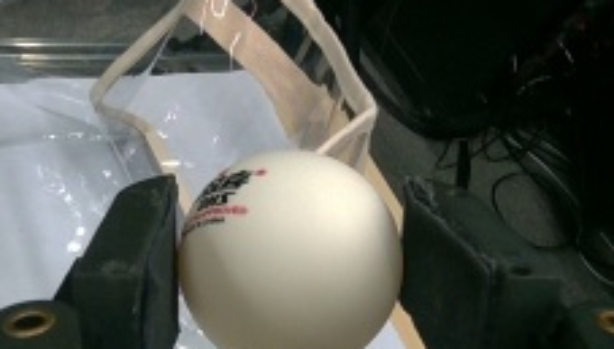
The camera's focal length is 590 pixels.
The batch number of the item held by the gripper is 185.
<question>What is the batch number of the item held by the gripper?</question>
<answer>185</answer>
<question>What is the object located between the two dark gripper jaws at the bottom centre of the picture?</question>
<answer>It is a white ball that resembles a table tennis ball.</answer>
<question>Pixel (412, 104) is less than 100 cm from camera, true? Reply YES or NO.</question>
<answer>NO</answer>
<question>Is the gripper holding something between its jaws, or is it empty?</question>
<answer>Holding something</answer>
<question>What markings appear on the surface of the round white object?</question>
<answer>It bears printed black and red lettering.</answer>
